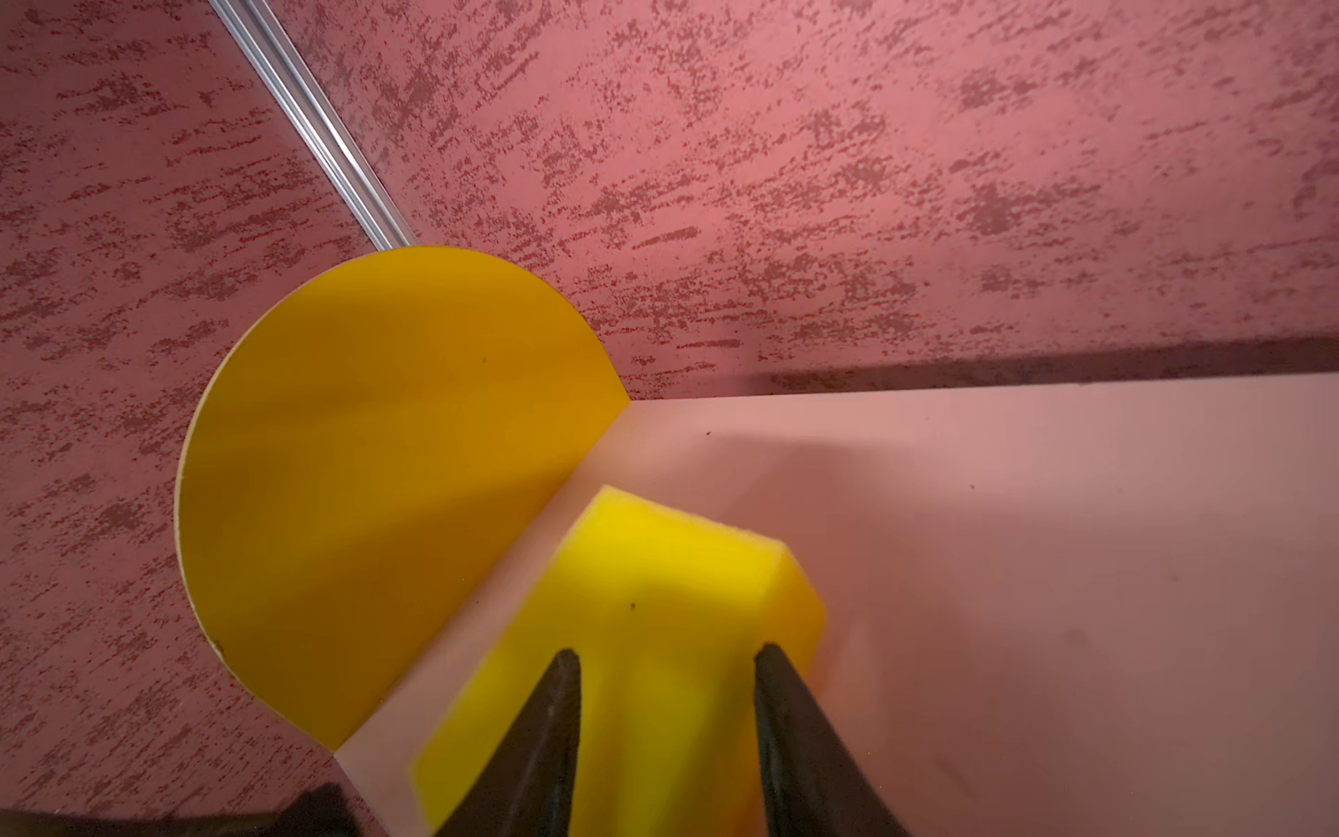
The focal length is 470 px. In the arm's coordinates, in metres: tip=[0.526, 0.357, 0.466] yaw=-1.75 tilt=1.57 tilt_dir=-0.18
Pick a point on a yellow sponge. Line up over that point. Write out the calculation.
Yellow sponge: pixel (662, 594)
Going straight down, the gripper lands at: (674, 703)
Error right in the image ≈ 0.000 m
Error up in the image ≈ 0.023 m
Image right, in the arm's axes = (cos(yaw), sin(yaw)) = (cos(-1.75), sin(-1.75)) = (-0.178, -0.984)
Image up, in the arm's axes = (-sin(yaw), cos(yaw)) = (0.984, -0.178)
Move = error right × image right + error up × image up = 0.000 × (-0.178, -0.984) + 0.023 × (0.984, -0.178) = (0.023, -0.004) m
New position = tip + move = (0.526, 0.357) + (0.023, -0.004) = (0.549, 0.353) m
Distance to move = √(0.023² + (-0.004)²) = 0.023 m
Lined up before moving (within 0.02 m)? 0.023 ≥ 0.02, so no
